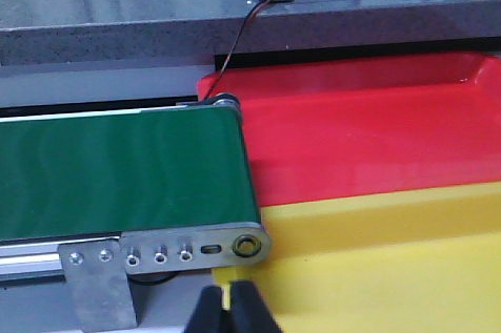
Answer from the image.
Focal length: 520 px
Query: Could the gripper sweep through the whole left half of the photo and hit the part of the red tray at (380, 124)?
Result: no
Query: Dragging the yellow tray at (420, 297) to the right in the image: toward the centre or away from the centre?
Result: away from the centre
